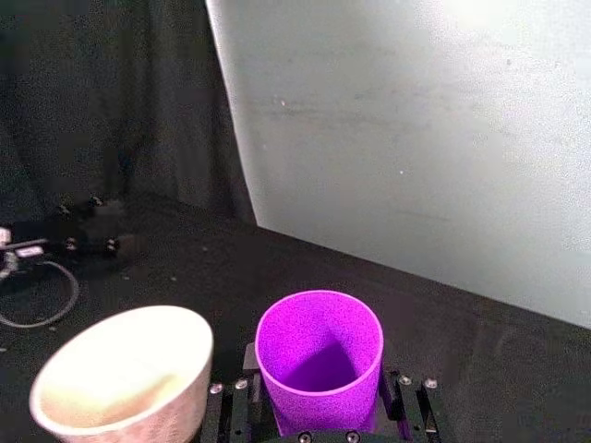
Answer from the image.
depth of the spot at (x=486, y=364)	355mm.
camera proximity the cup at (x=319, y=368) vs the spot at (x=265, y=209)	The cup at (x=319, y=368).
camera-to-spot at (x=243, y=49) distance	934mm.
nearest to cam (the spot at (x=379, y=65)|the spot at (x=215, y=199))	The spot at (x=379, y=65).
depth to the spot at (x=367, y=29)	706mm.
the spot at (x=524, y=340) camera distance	375mm.
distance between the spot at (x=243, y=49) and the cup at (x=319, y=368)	932mm.
